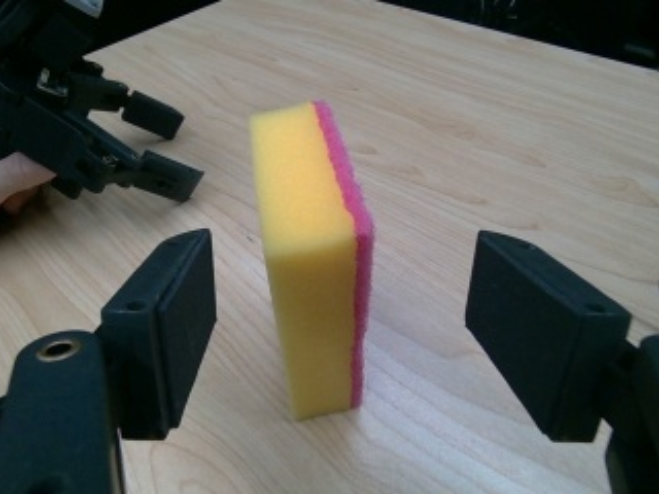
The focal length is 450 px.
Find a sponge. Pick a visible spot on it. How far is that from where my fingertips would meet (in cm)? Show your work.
Where the fingertips would meet: at (341, 273), depth ≈ 11.2 cm
Sponge: at (311, 248), depth ≈ 11.4 cm
Forward = object depth - fingertip depth = 11.4 - 11.2 = 0.2 cm
Right of the fingertips ≈ -0.7 cm
Down from the fingertips ≈ -0.6 cm
Total distance = sqrt(forward^2 + right^2 + down^2) = sqrt(0.2^2 + (-0.7)^2 + (-0.6)^2) = 0.9 cm
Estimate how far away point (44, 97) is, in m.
0.24
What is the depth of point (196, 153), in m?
0.34
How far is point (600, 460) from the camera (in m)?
0.17
